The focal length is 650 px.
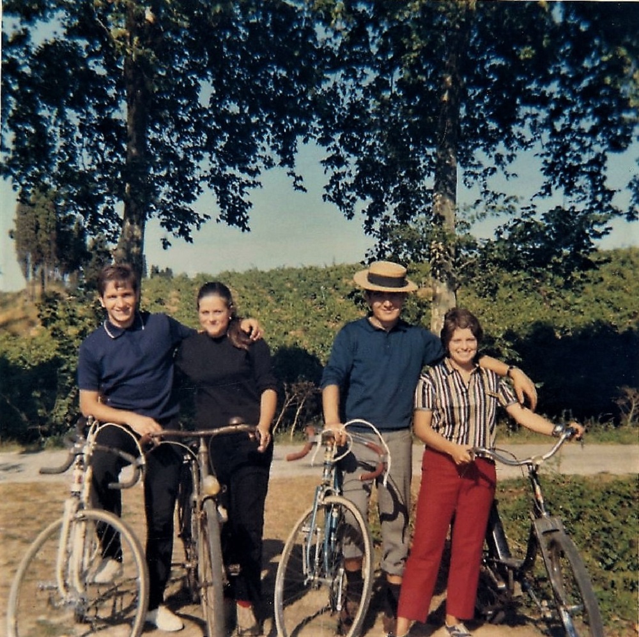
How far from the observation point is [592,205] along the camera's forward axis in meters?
5.87

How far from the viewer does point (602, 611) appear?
3.63 metres

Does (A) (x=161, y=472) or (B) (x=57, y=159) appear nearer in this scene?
(A) (x=161, y=472)

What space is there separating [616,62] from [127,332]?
4490mm

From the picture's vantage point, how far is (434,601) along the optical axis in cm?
386

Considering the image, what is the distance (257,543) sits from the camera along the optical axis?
10.9ft

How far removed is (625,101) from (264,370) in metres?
4.04

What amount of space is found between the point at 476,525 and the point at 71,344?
4.62 m

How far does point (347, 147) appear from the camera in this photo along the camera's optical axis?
534 centimetres

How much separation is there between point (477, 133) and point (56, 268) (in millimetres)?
3916

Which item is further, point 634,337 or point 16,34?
point 634,337

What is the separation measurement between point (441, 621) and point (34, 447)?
5065 millimetres

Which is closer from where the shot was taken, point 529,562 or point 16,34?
point 529,562

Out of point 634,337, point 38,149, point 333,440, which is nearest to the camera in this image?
point 333,440

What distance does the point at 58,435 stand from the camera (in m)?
7.04

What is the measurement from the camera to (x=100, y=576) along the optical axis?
3.06m

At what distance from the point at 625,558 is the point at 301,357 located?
4367mm

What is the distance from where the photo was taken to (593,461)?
7109mm

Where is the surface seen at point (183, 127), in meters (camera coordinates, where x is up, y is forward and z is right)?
(1.52, 5.15, -1.08)

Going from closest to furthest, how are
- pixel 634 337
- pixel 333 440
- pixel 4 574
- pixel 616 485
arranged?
pixel 333 440
pixel 4 574
pixel 616 485
pixel 634 337

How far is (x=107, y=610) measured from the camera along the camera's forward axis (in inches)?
124

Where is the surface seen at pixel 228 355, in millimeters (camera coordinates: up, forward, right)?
(-193, 3350, -471)

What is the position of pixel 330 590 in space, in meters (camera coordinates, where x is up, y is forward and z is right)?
(-1.37, 3.25, 0.05)
